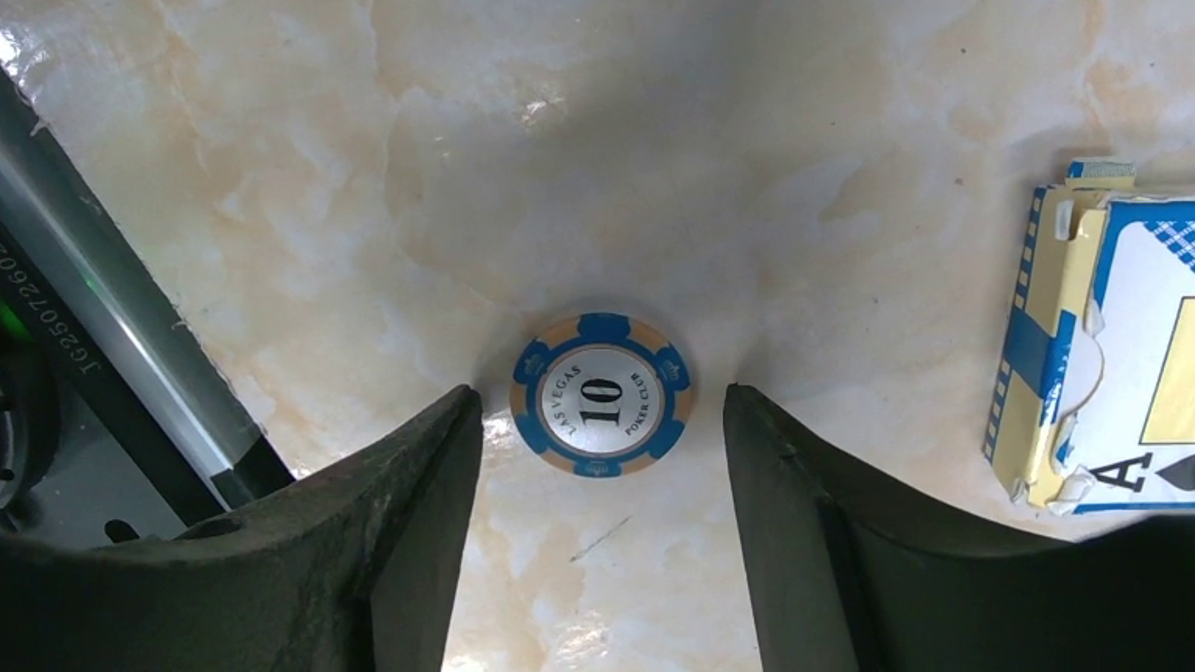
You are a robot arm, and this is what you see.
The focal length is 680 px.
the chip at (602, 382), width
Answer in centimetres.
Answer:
approx. 4.0 cm
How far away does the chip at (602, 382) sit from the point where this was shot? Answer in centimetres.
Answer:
approx. 14.8 cm
